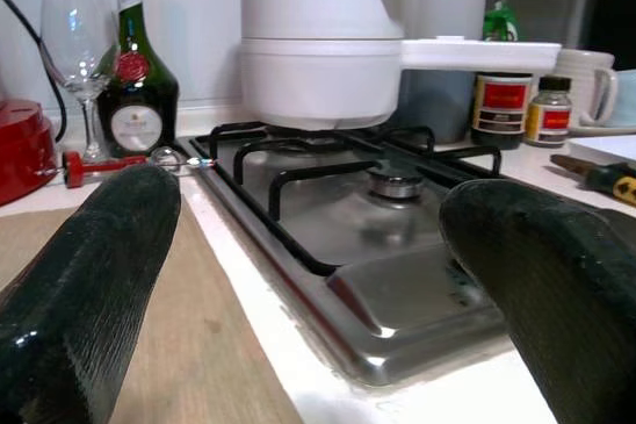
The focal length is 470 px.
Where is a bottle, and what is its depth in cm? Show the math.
Position in the image: (548, 119)
Edge pixels: (528, 108), (569, 114)
Apparent span = sqrt((569 - 528)**2 + (114 - 108)**2) = 41 px
Real span ~ 5.1 cm
Distance = focal length * real span / apparent span = 470 * 5.1 / 41 = 58.5 cm
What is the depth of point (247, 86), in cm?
52.7
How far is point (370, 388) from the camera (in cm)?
19.8
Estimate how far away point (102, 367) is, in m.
0.065
